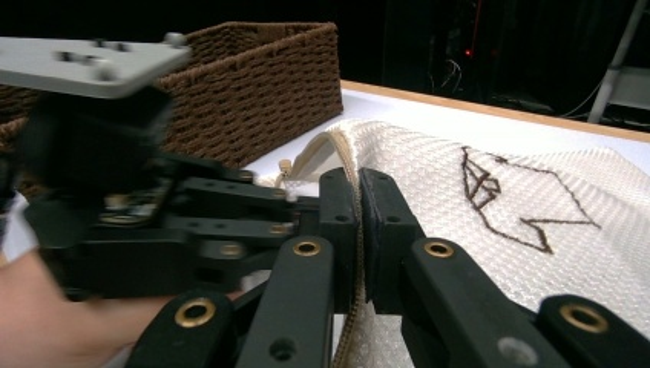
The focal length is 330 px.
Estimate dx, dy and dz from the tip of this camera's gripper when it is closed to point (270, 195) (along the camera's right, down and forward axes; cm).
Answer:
(-3.5, -0.1, 5.2)

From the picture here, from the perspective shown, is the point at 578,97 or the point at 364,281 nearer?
the point at 364,281

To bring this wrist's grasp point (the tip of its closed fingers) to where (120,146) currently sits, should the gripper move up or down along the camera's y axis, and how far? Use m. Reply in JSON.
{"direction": "up", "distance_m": 0.020}

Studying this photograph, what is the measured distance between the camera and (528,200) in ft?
0.879

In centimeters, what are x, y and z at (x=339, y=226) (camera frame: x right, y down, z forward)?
(0.4, 1.0, 8.0)

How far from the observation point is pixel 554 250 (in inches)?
9.26

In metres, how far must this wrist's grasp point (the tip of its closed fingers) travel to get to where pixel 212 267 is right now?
0.059

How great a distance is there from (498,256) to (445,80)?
70.33 inches

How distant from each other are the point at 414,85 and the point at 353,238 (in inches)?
63.56

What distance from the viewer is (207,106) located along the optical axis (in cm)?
34.6

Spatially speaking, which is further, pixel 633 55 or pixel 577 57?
pixel 577 57

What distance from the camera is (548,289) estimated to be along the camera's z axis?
212 mm

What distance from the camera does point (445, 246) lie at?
7.1 cm

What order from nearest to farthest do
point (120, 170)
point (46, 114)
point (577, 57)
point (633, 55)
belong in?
point (46, 114)
point (120, 170)
point (633, 55)
point (577, 57)

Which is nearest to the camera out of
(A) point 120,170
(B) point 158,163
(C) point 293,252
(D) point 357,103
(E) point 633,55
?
(C) point 293,252

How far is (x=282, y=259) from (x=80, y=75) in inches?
3.90

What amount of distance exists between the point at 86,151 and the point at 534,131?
1.422 feet

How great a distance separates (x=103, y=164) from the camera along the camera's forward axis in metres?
0.124

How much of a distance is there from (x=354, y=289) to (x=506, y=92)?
6.450ft

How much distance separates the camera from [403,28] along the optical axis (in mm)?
1419

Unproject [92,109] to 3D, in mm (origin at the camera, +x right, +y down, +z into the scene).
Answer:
(-81, -26, 116)

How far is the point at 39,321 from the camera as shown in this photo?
124 millimetres

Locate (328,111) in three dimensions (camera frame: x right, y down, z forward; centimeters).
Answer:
(0.6, -10.2, 47.2)

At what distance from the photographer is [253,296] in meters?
0.069

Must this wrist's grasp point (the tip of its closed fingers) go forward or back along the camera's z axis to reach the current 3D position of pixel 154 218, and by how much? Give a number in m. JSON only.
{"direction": "forward", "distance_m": 0.021}

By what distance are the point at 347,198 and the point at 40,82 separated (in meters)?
0.105

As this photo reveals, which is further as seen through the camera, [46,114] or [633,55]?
[633,55]
